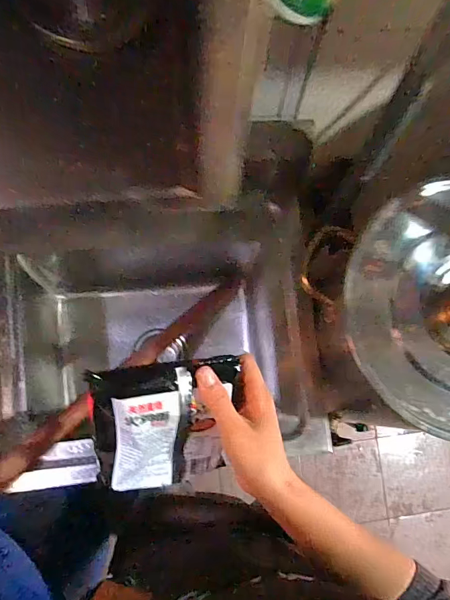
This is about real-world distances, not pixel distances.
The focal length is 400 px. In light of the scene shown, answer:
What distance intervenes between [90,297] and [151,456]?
560mm

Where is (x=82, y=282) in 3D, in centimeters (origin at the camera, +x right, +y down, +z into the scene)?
(-29.4, -2.9, 85.0)

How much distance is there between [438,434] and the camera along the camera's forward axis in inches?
19.37

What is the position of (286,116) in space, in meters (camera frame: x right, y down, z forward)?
(0.093, -0.268, 0.660)

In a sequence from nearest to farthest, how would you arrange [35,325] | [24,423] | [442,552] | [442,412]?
[442,412] < [24,423] < [35,325] < [442,552]

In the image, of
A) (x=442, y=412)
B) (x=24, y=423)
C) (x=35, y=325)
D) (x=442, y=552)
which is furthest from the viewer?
(x=442, y=552)

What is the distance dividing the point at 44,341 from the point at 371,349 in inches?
25.14

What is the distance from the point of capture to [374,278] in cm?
53.1

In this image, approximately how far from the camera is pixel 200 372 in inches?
13.24

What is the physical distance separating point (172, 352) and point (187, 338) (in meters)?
0.049

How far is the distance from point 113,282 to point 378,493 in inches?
50.88

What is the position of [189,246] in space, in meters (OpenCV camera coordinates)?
(-0.073, -0.105, 0.867)

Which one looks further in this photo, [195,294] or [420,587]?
[195,294]

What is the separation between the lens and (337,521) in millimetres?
333

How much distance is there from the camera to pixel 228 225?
0.839 m

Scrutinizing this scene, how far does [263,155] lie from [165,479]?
1.811 ft

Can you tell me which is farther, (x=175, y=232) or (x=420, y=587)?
(x=175, y=232)

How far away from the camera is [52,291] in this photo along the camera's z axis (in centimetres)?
82.6

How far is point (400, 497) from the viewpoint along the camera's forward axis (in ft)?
4.752

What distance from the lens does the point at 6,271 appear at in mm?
809

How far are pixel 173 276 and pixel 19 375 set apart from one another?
376 mm

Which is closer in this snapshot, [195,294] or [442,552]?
[195,294]

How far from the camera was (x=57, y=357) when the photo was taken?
823mm
